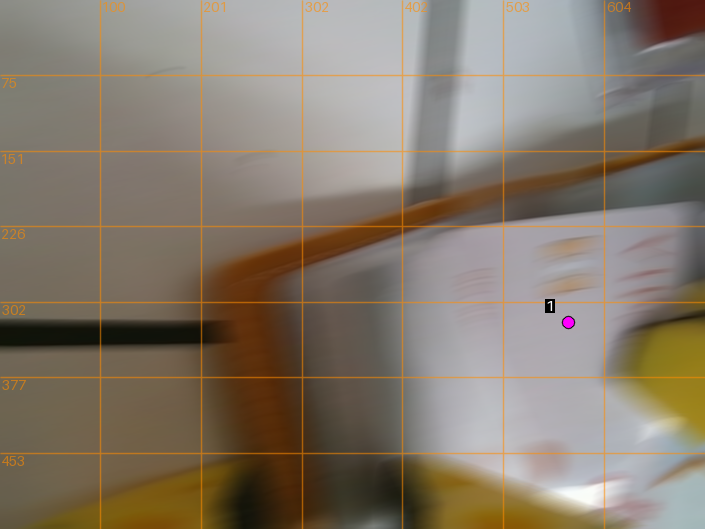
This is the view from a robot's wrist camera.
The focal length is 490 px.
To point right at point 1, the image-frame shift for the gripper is up.
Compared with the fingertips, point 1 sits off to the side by 5 centimeters to the right.
